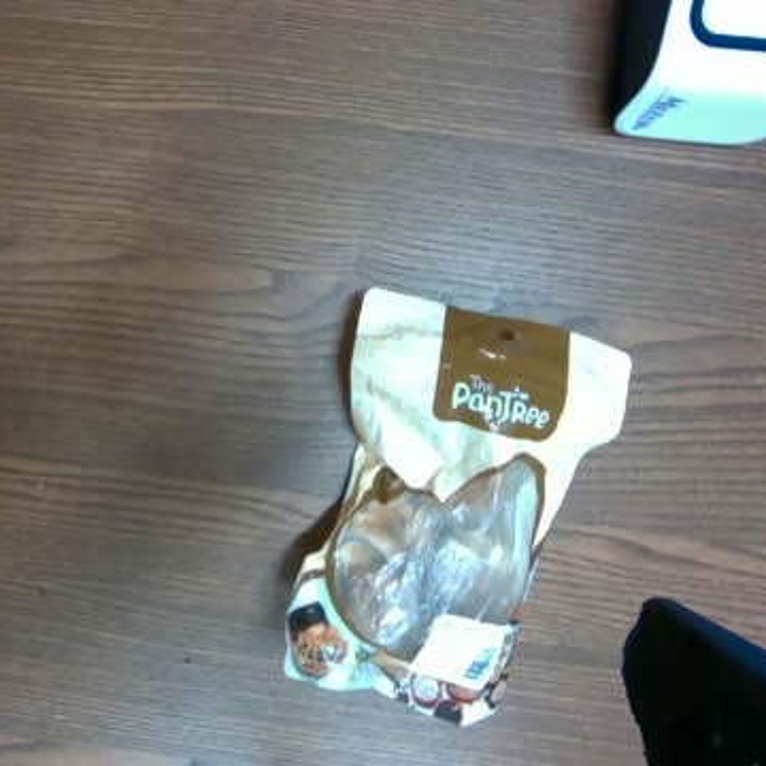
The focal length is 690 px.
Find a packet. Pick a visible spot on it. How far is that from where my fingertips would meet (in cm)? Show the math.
Where the fingertips would meet: pixel (282, 629), depth ≈ 9.5 cm
Packet: pixel (486, 392), depth ≈ 35.2 cm
Ahead = object depth − fingertip depth = 35.2 − 9.5 = 25.7 cm
Right of the fingertips ≈ 10.1 cm
Down from the fingertips ≈ -3.0 cm
Distance = √(ahead² + right² + down²) = √(25.7² + 10.1² + (-3.0)²) = 27.8 cm
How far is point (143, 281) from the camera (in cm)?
39.2
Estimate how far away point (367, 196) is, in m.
0.39
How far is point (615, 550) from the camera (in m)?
0.40
